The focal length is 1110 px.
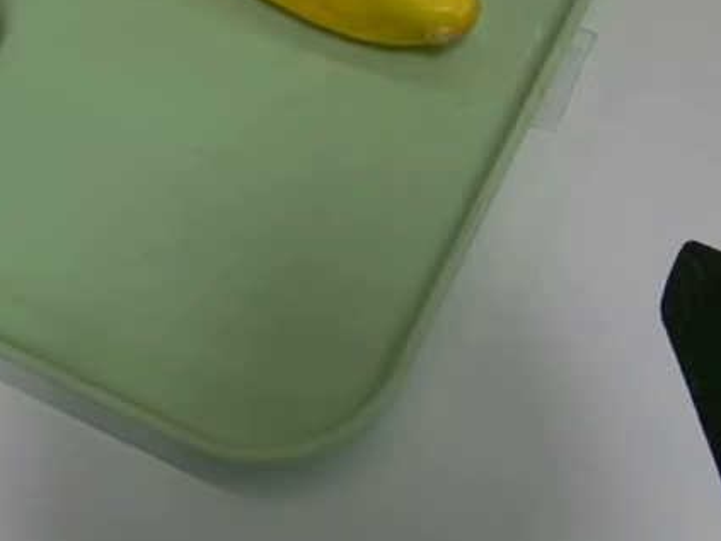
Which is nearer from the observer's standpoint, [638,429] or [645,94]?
[638,429]

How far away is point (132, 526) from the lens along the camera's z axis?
9.52 inches

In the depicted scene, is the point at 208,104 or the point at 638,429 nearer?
the point at 638,429

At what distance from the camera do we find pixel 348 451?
0.248 m

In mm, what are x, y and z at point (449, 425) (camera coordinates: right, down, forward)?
(18, 34, 249)

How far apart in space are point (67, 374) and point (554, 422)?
0.359ft

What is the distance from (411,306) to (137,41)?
0.348 feet

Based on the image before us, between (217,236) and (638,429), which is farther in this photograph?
(217,236)

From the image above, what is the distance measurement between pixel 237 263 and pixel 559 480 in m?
0.087

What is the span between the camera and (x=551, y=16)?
29.0 cm

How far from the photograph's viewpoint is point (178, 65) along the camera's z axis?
292 millimetres

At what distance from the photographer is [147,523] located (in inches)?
9.54

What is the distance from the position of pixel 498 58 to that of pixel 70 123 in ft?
0.359

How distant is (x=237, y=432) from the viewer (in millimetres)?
248

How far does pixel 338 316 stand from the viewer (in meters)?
0.259

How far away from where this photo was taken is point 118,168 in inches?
11.00

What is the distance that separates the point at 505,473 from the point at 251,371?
0.060m

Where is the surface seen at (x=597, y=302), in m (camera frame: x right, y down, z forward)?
(0.051, 0.008, 0.260)

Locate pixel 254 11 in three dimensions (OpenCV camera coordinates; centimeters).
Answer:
(-2.9, -6.9, 29.7)

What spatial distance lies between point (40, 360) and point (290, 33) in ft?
0.354

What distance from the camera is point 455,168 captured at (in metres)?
0.274
